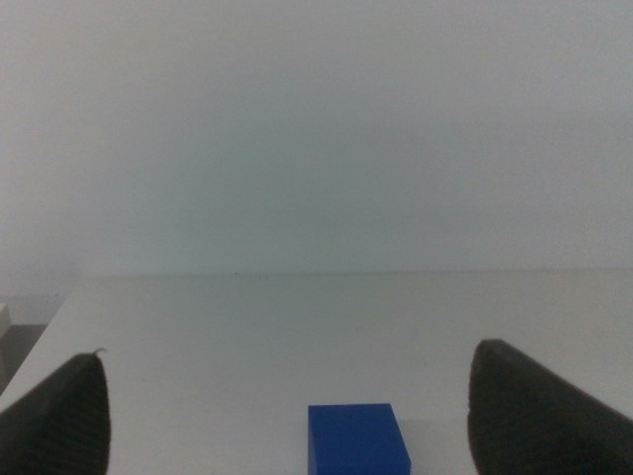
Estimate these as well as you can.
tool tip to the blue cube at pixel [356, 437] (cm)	24
